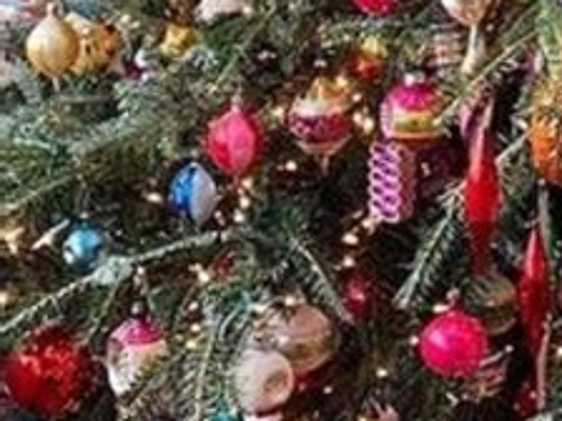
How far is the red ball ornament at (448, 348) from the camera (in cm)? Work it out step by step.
Opposite edges: (453, 304), (453, 381)
Physical size ≈ 5.6 cm
Apparent size = 381 − 304 = 77 px
Focal length ≈ 2230 px
Depth = focal length × physical size / apparent size = 2230 × 5.6 / 77 = 162.2 cm
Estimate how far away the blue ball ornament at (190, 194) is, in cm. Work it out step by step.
Opposite edges: (193, 160), (193, 228)
Physical size ≈ 5.2 cm
Apparent size = 228 − 160 = 68 px
Depth = focal length × physical size / apparent size = 2230 × 5.2 / 68 = 170.5 cm
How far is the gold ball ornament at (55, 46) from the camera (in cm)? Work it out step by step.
Opposite edges: (51, 12), (51, 79)
Physical size ≈ 5.2 cm
Apparent size = 79 − 12 = 67 px
Depth = focal length × physical size / apparent size = 2230 × 5.2 / 67 = 173.1 cm
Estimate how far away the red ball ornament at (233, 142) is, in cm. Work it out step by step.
Opposite edges: (212, 119), (257, 165)
Physical size ≈ 4.8 cm
Apparent size = √((257 − 212)² + (165 − 119)²) = 64 px
Depth = focal length × physical size / apparent size = 2230 × 4.8 / 64 = 167.2 cm
